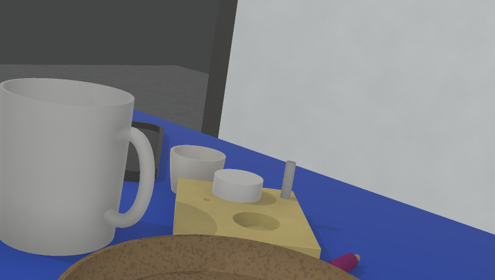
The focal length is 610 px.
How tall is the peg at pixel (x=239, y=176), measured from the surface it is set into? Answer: 0.016 m
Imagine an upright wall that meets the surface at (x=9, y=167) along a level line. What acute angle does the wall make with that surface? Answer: 2 deg
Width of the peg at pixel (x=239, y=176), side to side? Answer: 0.043 m
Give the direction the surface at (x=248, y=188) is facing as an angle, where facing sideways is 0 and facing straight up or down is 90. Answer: 0 deg
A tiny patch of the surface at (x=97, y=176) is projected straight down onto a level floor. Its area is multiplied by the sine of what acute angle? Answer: 2 deg
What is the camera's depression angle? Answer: 13 deg
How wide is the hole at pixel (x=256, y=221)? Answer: 0.038 m
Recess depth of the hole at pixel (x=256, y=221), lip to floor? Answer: 0.010 m
